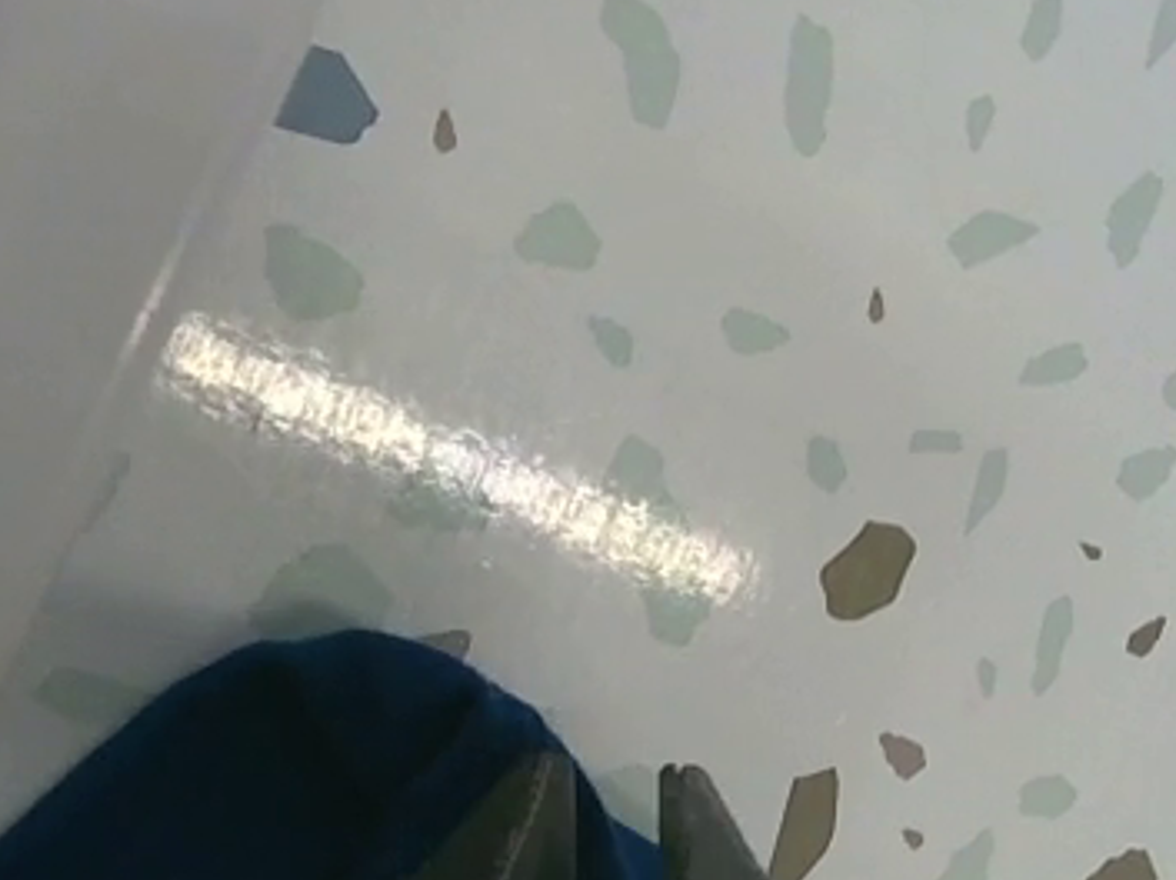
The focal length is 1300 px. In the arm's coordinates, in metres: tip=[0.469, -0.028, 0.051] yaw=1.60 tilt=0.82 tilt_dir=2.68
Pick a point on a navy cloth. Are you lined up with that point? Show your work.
Navy cloth: pixel (304, 775)
Going straight down, the gripper lands at: (501, 711)
Offset right in the picture ≈ -0.027 m
Offset up in the picture ≈ -0.004 m
Picture right, in the arm's axes = (cos(yaw), sin(yaw)) = (cos(1.60), sin(1.60)) = (-0.029, 1.000)
Picture up, in the arm's axes = (-sin(yaw), cos(yaw)) = (-1.000, -0.029)
Move = offset right × picture right + offset up × picture up = -0.027 × (-0.029, 1.000) + (-0.004) × (-1.000, -0.029) = (0.005, -0.027) m
Goal = tip + move = (0.469, -0.028) + (0.005, -0.027) = (0.474, -0.055) m
Length of the move = √(0.005² + (-0.027)²) = 0.027 m
Lined up (within 0.02 m)? 0.027 ≥ 0.02, so no
